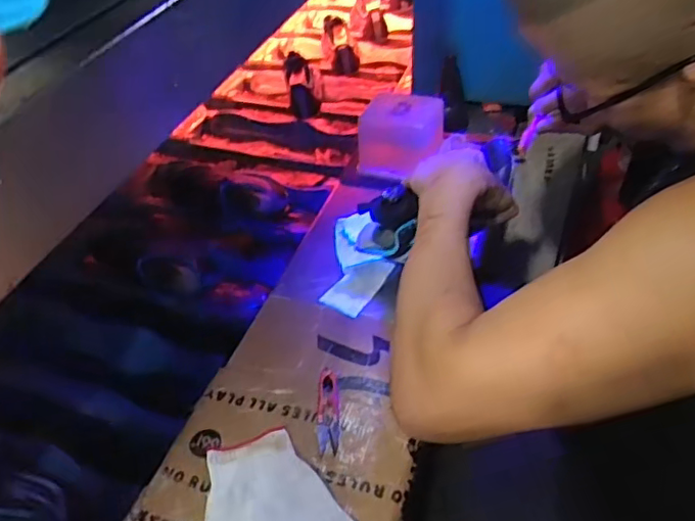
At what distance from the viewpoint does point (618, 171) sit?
135.2cm

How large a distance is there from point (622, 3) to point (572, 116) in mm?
136

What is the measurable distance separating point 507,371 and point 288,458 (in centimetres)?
27.0

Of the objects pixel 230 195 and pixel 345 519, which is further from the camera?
pixel 230 195

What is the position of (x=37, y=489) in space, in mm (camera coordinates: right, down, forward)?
(-329, 243, 630)

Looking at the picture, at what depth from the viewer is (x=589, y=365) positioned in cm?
42.6

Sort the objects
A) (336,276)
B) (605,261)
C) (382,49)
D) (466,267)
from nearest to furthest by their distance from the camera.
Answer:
(605,261)
(466,267)
(336,276)
(382,49)

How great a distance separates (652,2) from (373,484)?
46.5cm

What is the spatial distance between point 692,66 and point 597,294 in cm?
15.5

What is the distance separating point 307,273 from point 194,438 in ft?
0.923

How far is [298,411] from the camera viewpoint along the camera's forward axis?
2.198 ft

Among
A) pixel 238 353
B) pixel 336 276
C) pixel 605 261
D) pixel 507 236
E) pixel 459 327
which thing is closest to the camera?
pixel 605 261

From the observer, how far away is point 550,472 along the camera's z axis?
712mm

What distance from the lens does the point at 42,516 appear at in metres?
0.608

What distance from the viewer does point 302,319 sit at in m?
0.778

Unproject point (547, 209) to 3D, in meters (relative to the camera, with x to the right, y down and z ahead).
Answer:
(0.399, -0.102, 1.263)

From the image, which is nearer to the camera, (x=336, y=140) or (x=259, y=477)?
(x=259, y=477)

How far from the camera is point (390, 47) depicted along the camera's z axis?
4.830 feet

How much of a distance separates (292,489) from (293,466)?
0.025 m

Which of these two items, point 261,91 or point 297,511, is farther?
point 261,91

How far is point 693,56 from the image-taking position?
397mm

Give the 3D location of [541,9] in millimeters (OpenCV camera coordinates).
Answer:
(135, -176, 437)

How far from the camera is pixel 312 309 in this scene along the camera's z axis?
0.791 metres
